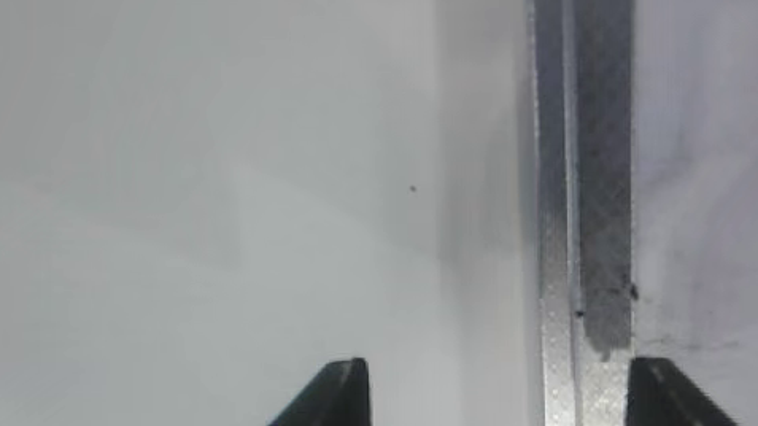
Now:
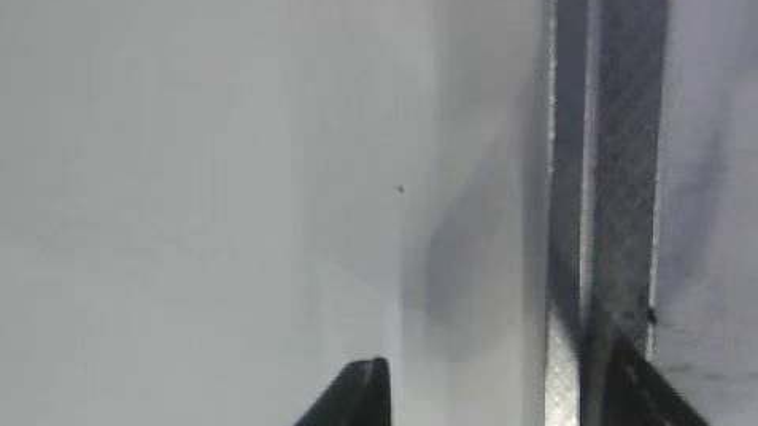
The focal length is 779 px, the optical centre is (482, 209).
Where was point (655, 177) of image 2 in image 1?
[629, 168]
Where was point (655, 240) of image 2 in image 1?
[633, 224]
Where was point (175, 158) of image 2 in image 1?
[222, 167]
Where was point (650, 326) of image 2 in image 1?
[633, 301]
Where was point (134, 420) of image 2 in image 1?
[189, 397]
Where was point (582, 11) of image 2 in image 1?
[559, 29]
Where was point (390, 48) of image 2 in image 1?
[398, 67]
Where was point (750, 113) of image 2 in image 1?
[708, 110]
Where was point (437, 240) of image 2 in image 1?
[445, 231]
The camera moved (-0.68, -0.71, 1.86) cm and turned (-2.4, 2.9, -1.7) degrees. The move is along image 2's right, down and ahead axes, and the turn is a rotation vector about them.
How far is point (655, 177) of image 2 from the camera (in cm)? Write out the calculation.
In image 1: (629, 168)
Lens distortion: small
With the camera's turn undone = (629, 168) rotated by (2.4, -2.9, 1.7) degrees = (591, 139)
Shift in x = 591 - 655 = -64 px
Pixels from centre = 591 - 482 = 109 px
Depth = (focal length * move right - pixels from centre * move ahead) / shift = (779 * (-0.68) - 109 * 1.86) / (-64) = (-529.72 - 202.74) / (-64) = -732.46 / (-64) = 11.4 cm
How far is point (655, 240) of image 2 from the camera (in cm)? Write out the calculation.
In image 1: (633, 224)
Lens distortion: small
With the camera's turn undone = (633, 224) rotated by (2.4, -2.9, 1.7) degrees = (592, 195)
Shift in x = 592 - 655 = -63 px
Pixels from centre = 592 - 482 = 110 px
Depth = (focal length * move right - pixels from centre * move ahead) / shift = (779 * (-0.68) - 110 * 1.86) / (-63) = (-529.72 - 204.6) / (-63) = -734.32 / (-63) = 11.7 cm
